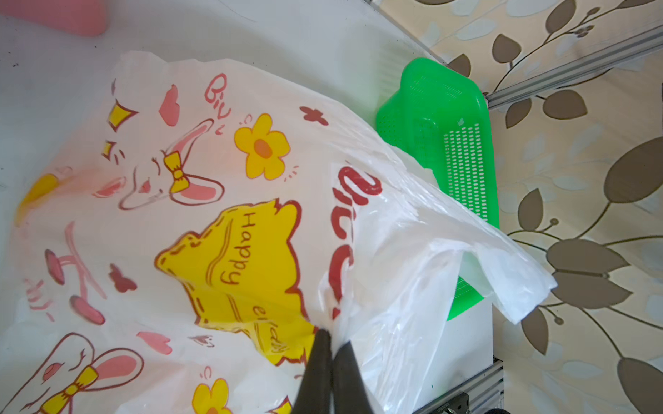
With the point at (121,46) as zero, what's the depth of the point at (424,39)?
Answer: roughly 12.2 in
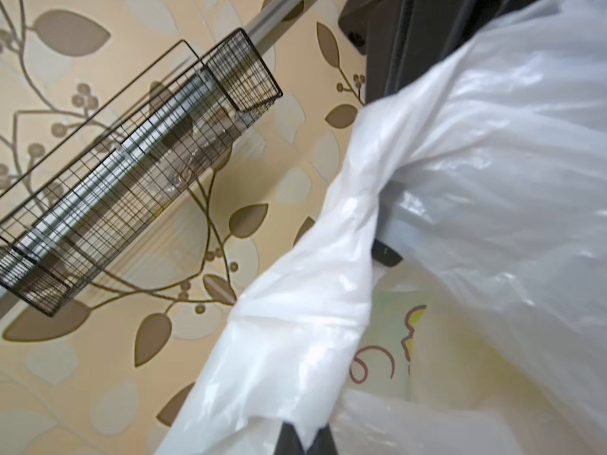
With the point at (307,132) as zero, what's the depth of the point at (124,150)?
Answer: roughly -6.8 in
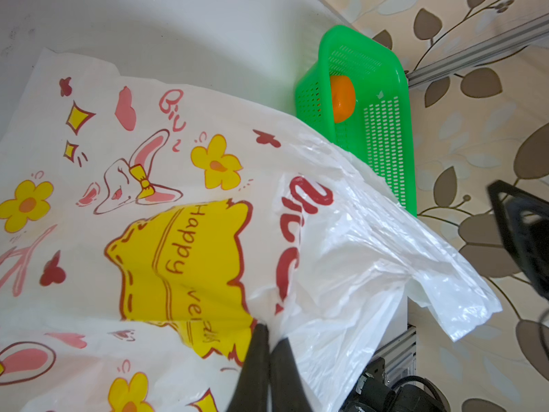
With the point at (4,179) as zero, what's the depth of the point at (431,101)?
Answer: roughly 20.5 in
